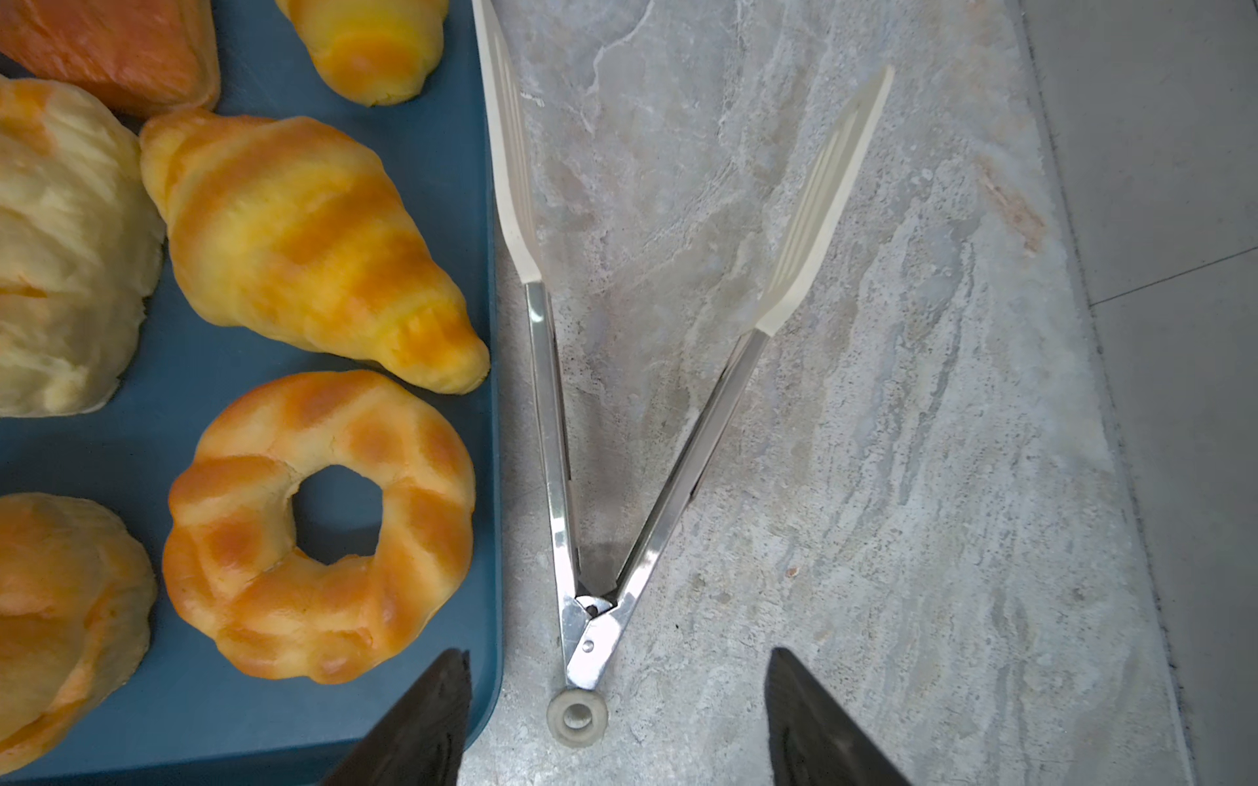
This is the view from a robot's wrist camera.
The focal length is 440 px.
1. Width of the round bun @ (x=295, y=615) please.
a. 0.049 m
b. 0.103 m
c. 0.218 m
b. 0.103 m
2. Is the croissant @ (x=299, y=252) or the dark teal tray the nearer one?
a. the dark teal tray
b. the croissant
b. the croissant
3. Along the viewing direction, how far away is the round bun @ (x=295, y=615)?
a. 0.154 m
b. 0.073 m
c. 0.034 m
d. 0.016 m
a. 0.154 m
4. need distance the round bun @ (x=295, y=615) to the dark teal tray @ (x=194, y=724)
a. 0.072 m
b. 0.045 m
c. 0.028 m
a. 0.072 m
